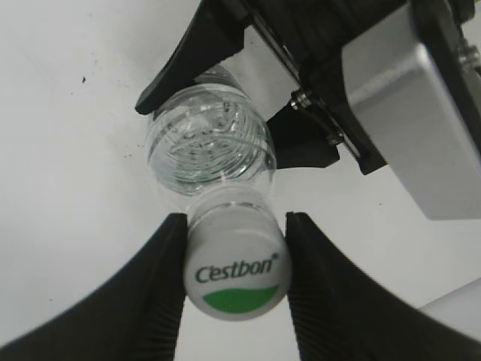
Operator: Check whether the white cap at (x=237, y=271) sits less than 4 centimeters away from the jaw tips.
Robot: yes
